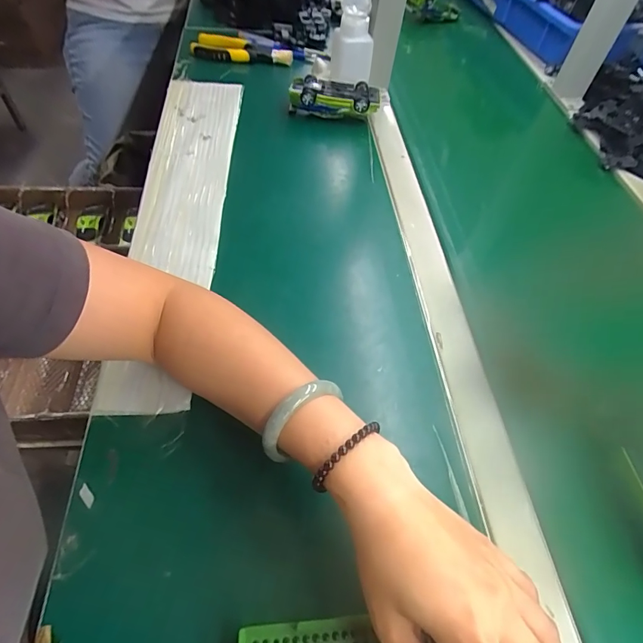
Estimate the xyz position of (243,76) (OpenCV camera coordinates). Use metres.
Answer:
(-0.130, -0.405, 0.684)

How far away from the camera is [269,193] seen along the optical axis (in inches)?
21.06

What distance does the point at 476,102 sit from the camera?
3.448ft

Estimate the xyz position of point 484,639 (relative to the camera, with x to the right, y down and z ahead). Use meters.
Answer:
(0.076, 0.147, 0.192)

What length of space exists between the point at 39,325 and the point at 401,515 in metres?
0.230

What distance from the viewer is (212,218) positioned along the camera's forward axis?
0.477 metres

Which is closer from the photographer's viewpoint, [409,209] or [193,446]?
[193,446]

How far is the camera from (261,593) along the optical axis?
27.1 centimetres

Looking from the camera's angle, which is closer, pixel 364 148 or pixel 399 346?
pixel 399 346

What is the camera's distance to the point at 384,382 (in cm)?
37.0

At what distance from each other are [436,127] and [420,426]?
3.535 ft

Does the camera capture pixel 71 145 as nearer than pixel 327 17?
No

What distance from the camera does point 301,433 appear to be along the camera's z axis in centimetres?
25.5

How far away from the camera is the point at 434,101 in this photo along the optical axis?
42.88 inches

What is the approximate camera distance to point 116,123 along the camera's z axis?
3.732 ft

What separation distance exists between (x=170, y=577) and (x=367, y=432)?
0.165m

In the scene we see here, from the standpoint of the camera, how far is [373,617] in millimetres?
216

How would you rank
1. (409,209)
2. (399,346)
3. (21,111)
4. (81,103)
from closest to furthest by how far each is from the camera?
(399,346)
(409,209)
(81,103)
(21,111)

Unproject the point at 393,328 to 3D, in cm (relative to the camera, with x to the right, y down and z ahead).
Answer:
(6.8, 0.7, 39.2)

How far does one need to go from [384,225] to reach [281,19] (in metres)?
0.529

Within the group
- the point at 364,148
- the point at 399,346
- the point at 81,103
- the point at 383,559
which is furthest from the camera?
the point at 81,103

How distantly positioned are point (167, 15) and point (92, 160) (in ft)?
1.461

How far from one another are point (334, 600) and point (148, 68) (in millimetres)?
1274
